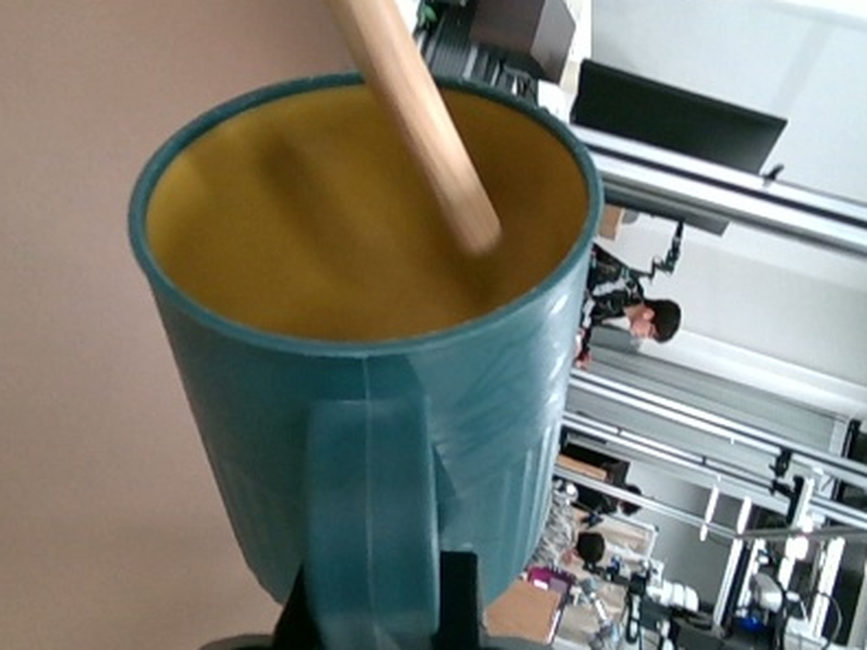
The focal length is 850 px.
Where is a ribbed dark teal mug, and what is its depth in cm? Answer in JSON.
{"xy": [375, 373], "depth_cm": 11.9}
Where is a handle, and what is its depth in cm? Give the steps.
Location: (371, 478)
Edges: (305, 573), (436, 573)
Size in pixels = 436 - 305 = 131 px
Actual size ≈ 1.8 cm
Distance = focal length · actual size / size in pixels = 850 · 1.8 / 131 = 11.7 cm
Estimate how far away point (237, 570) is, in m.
0.855
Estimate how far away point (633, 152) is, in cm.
95.5
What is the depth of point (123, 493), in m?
0.600
